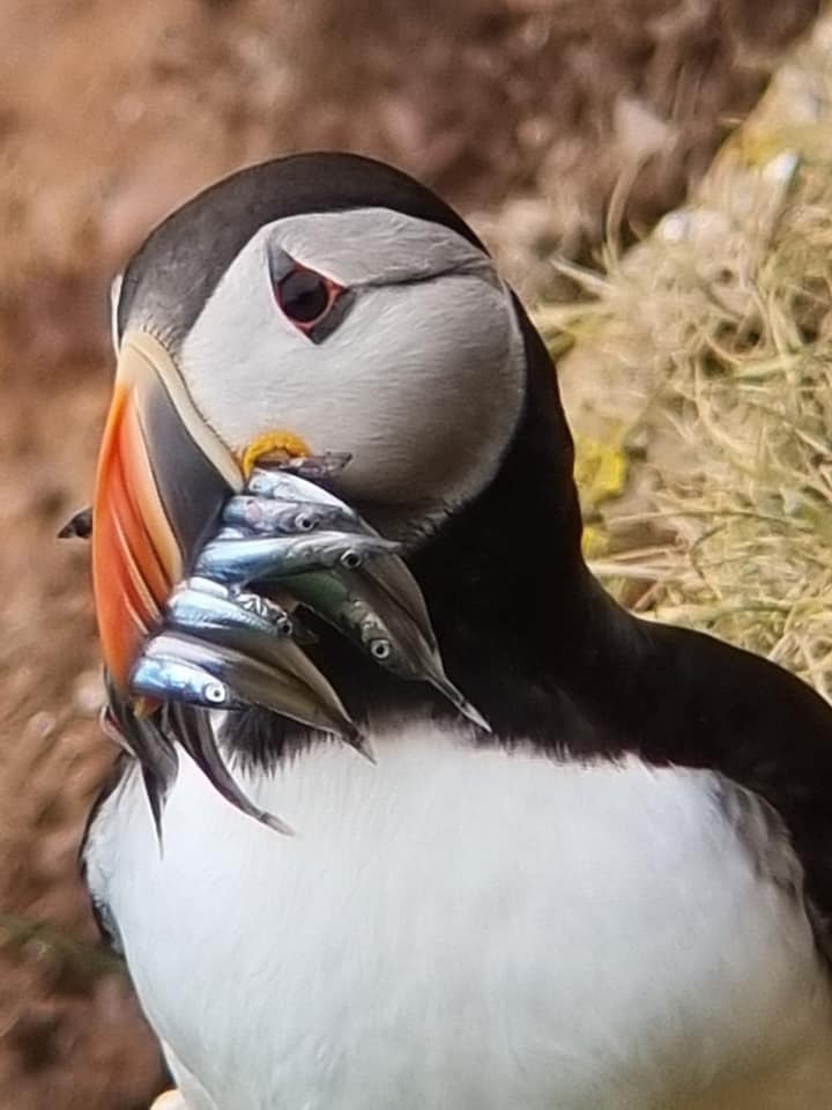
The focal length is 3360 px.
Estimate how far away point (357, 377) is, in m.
0.426
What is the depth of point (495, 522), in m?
0.457
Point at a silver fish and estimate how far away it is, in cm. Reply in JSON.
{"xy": [239, 685], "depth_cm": 42.0}
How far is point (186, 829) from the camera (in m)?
0.488
